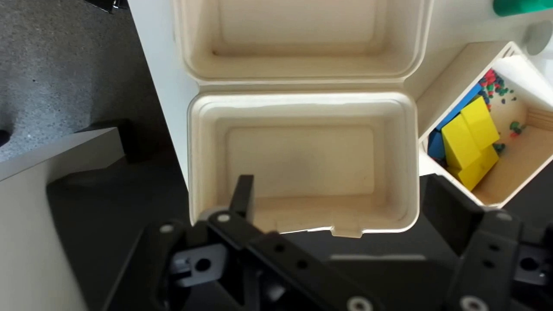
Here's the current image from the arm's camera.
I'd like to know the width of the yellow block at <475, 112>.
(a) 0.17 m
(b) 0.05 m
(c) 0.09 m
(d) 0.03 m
(d)

